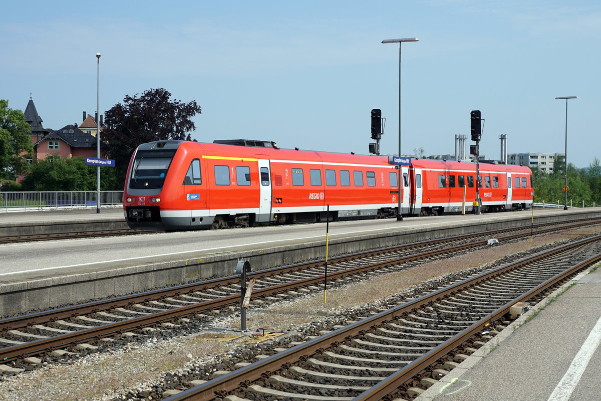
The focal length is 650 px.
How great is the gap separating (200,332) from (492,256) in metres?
12.5

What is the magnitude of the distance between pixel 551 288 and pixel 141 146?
14.5 meters

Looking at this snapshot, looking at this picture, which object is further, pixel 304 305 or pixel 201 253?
pixel 201 253

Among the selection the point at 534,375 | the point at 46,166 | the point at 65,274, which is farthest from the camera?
the point at 46,166

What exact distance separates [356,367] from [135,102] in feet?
188

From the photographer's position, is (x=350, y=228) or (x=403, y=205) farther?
(x=403, y=205)

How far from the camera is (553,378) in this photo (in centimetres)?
611

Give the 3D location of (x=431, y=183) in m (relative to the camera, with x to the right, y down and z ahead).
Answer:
(7.52, -0.99, 36.94)

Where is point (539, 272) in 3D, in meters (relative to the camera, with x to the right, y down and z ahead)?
(5.78, 1.74, 15.65)

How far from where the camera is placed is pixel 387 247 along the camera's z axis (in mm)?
20953

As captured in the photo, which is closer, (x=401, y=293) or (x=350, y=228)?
(x=401, y=293)

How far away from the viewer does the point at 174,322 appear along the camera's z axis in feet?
30.8

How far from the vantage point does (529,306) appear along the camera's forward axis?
1046cm

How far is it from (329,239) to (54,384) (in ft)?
42.6

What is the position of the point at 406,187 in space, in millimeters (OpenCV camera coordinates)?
(5737, -688, 34812)

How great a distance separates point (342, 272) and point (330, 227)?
10.2m

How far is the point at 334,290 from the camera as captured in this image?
12820mm

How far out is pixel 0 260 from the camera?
1330cm

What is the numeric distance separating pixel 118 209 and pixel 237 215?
24043 mm

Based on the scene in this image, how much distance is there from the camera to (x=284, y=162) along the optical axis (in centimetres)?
2591

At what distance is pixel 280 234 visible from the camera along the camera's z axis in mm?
21312

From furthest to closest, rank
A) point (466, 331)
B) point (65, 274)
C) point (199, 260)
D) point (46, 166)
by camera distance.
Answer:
point (46, 166)
point (199, 260)
point (65, 274)
point (466, 331)

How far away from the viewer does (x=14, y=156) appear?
3066 inches
